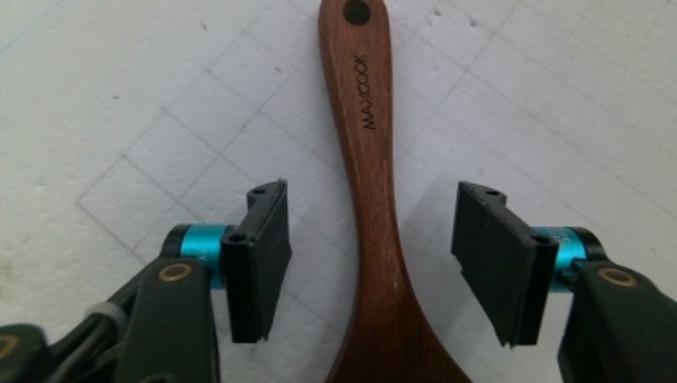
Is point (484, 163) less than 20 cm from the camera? Yes
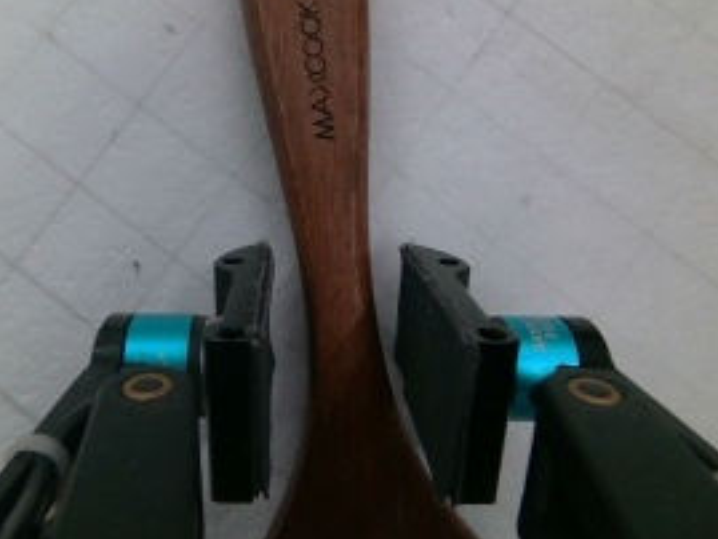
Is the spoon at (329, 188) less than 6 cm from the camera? No
